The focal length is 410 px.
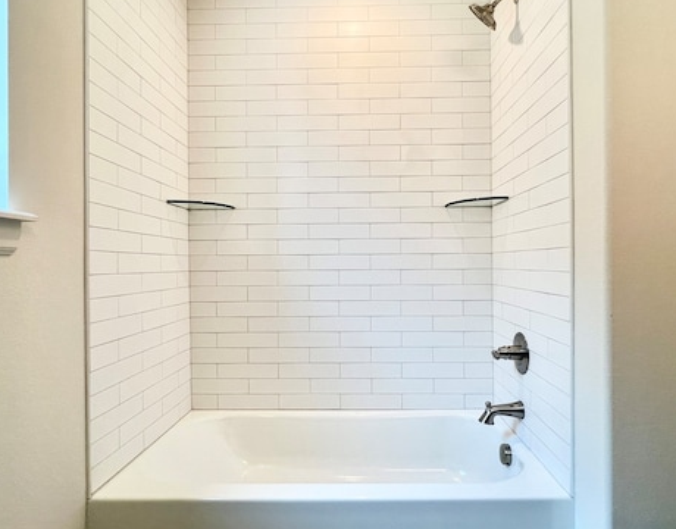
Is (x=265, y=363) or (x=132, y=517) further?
(x=265, y=363)

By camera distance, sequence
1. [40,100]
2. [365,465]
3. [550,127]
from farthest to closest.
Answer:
[365,465], [550,127], [40,100]

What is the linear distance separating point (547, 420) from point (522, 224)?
2.43 ft

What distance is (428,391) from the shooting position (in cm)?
201

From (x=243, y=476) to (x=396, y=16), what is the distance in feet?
7.62

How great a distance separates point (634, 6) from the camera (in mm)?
1070

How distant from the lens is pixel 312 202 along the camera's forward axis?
2.05 meters

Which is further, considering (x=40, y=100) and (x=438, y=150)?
(x=438, y=150)

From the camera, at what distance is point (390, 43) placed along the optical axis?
2.01 m

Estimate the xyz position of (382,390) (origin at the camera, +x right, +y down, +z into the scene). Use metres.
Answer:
(0.22, 0.62, 2.03)

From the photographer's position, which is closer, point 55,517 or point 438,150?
point 55,517

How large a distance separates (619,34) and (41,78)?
1.58 metres

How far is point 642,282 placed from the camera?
3.52 ft

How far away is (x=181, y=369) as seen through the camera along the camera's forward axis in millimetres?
1963

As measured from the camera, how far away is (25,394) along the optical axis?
109 centimetres

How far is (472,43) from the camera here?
1.99 m

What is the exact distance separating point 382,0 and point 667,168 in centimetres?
155

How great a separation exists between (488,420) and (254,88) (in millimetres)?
1877

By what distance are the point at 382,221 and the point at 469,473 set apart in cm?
125

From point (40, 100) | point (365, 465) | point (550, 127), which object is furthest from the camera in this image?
point (365, 465)

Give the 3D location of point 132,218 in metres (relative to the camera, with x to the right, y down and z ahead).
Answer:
(-0.78, -0.18, 1.58)

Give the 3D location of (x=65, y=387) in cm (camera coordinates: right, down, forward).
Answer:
(-81, 37, 123)

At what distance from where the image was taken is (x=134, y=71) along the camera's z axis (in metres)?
1.61
